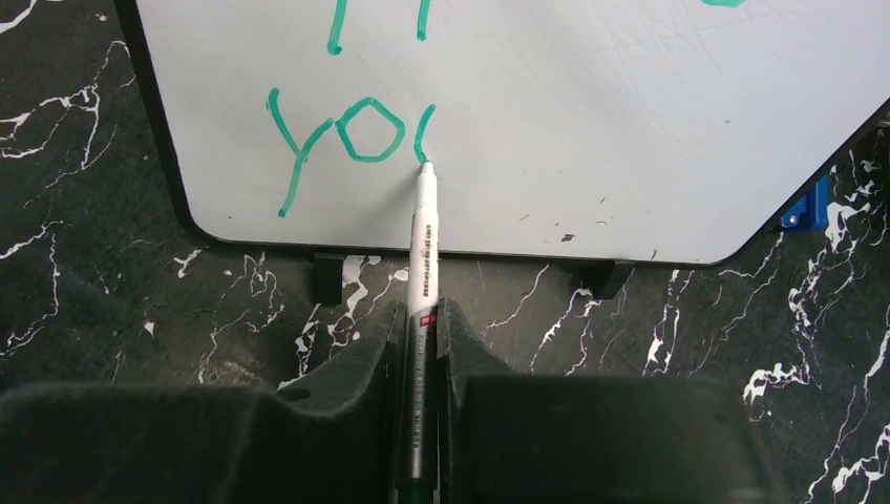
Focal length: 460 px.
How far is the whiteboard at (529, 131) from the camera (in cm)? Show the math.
Real span ≈ 28.9 cm
Edges: (170, 131), (853, 131)
Span in the image = 853 - 170 = 683 px
Depth = focal length × real span / span in the image = 460 × 28.9 / 683 = 19.5 cm
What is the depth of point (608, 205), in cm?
22.2
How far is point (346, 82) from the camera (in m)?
0.159
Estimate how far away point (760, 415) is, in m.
0.317
